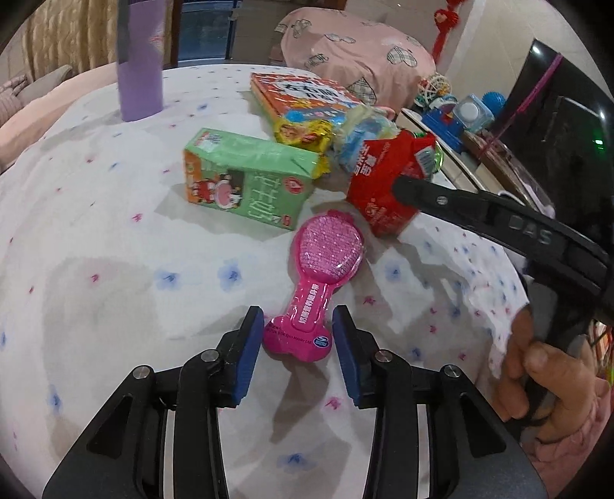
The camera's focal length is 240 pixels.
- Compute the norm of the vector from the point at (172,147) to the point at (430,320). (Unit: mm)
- Best guess: 272 mm.
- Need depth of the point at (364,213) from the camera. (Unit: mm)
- Approximately 177 mm.
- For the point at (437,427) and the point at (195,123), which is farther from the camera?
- The point at (195,123) sits farther back.
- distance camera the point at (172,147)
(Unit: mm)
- Its depth is about 196 mm.
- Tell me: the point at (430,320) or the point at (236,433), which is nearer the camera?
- Closer: the point at (236,433)
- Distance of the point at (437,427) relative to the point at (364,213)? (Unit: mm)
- Roughly 154 mm.
